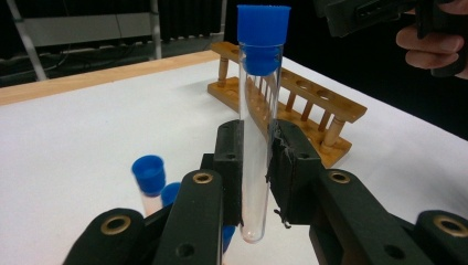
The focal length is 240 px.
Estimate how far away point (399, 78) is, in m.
0.827
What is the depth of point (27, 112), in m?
0.326
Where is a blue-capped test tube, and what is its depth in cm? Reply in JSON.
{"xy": [262, 21], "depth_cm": 5.8}
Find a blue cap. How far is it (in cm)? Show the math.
Pixel: (148, 165)
Edge pixels: (136, 181), (164, 170)
Size in pixels = √((164 − 136)² + (181 − 170)²) = 30 px
Physical size ≈ 1.5 cm
Depth = focal length × physical size / size in pixels = 240 × 1.5 / 30 = 12.0 cm
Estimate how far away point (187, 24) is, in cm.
239.7
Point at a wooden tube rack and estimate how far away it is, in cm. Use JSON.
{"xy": [343, 110], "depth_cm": 26.0}
